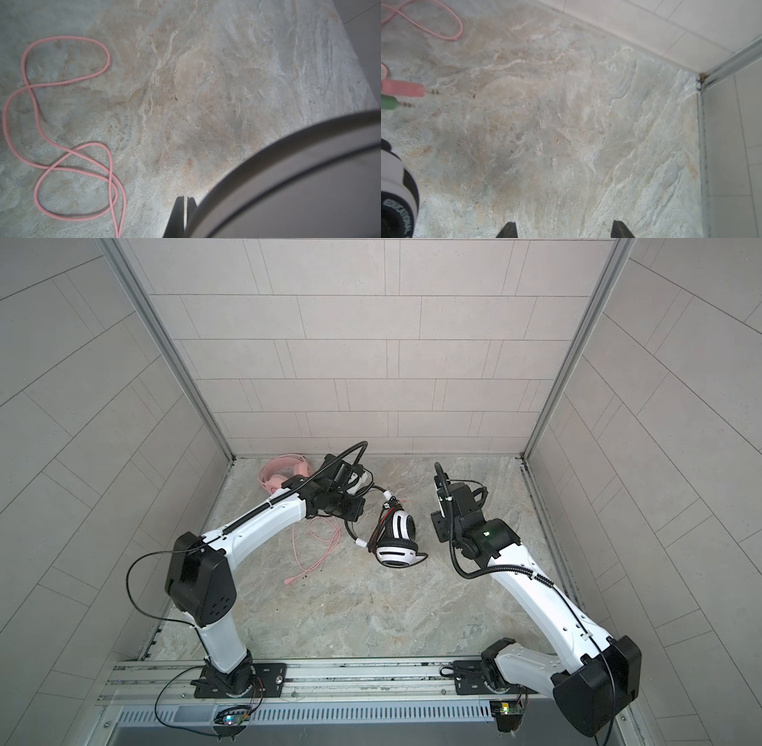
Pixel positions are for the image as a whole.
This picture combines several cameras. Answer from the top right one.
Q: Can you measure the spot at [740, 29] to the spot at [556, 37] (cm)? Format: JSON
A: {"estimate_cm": 43.1}
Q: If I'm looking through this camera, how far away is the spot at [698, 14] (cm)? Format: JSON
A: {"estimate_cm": 44.1}
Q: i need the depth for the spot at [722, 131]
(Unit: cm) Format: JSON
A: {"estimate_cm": 47.5}
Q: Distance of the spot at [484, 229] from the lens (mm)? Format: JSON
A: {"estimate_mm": 260}
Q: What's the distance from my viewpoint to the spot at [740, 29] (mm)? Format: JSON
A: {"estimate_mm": 448}
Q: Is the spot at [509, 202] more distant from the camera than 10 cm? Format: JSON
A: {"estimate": true}
